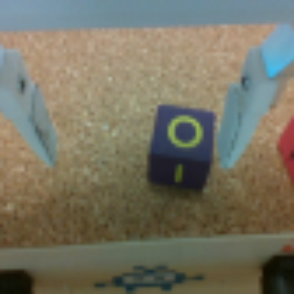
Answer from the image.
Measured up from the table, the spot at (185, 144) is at 3 cm.
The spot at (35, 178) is 0 cm above the table.
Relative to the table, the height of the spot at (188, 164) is 3 cm.
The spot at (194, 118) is 3 cm above the table.
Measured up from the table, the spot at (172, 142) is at 3 cm.
